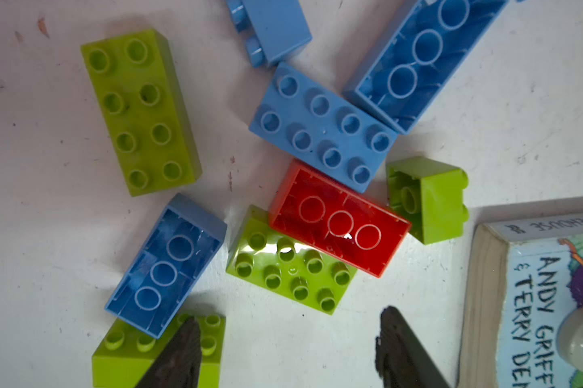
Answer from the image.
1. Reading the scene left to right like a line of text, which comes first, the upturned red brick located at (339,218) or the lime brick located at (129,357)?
The lime brick.
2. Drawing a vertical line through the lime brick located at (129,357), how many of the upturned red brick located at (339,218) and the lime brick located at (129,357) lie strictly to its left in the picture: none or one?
None.
